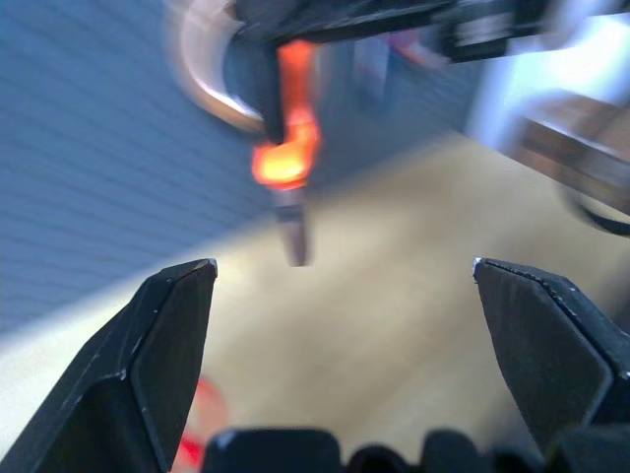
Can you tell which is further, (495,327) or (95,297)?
(95,297)

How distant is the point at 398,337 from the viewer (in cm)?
34.4

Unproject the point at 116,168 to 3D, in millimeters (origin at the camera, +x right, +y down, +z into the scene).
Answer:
(-152, -53, 294)

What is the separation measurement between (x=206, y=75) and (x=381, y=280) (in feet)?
0.804

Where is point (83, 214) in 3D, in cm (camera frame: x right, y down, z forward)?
(-18.1, -1.9, 29.9)

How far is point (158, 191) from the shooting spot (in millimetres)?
326

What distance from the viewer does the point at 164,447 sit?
0.231 ft

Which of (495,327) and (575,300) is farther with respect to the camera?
(495,327)

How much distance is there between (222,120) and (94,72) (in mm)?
99

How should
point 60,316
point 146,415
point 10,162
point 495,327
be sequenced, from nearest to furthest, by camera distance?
point 146,415 < point 495,327 < point 10,162 < point 60,316

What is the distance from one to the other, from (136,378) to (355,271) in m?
0.344

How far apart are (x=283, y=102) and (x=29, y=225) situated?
23.7 cm

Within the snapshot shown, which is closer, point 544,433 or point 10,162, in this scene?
point 544,433

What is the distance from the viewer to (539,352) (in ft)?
0.255

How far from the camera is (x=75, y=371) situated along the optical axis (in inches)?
2.42

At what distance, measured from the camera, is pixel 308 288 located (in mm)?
384

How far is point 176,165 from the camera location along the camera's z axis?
32.2 cm

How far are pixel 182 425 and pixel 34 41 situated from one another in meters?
0.250

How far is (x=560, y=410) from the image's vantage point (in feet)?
0.235

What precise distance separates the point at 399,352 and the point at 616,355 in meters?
0.284

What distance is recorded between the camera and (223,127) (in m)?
0.327

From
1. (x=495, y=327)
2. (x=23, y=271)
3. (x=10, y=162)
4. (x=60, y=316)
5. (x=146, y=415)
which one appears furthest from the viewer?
(x=60, y=316)

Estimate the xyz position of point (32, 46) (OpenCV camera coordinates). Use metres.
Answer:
(-0.165, -0.112, 0.223)
